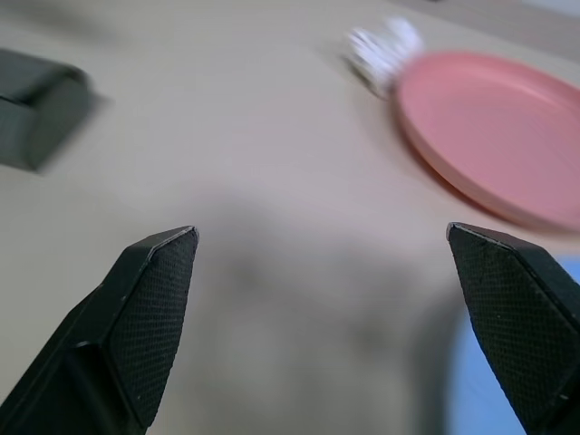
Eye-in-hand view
Question: Please report the distance between the lens and point (x=173, y=237).
A: 0.087 m
B: 0.051 m
Answer: A: 0.087 m

Question: Give an estimate of the distance between point (x=14, y=92) and point (x=473, y=266).
A: 0.113 m
B: 0.208 m
C: 0.061 m
Answer: B: 0.208 m

Question: Estimate the distance between the camera and point (x=473, y=266).
A: 0.046 m
B: 0.169 m
C: 0.088 m
D: 0.024 m
Answer: C: 0.088 m

Question: Which is nearer to us in this shot, point (x=14, y=92) or point (x=443, y=412)?
A: point (x=14, y=92)
B: point (x=443, y=412)
Answer: B: point (x=443, y=412)

Question: Where along the depth axis is point (x=273, y=357), counting from the camera?
A: 0.205 m
B: 0.141 m
C: 0.097 m
Answer: B: 0.141 m

Question: please estimate depth for point (x=352, y=380)
A: 0.145 m
B: 0.291 m
Answer: A: 0.145 m

Question: Point (x=519, y=254) is less than 0.04 m from camera, true?
A: Yes
B: No
Answer: B: No

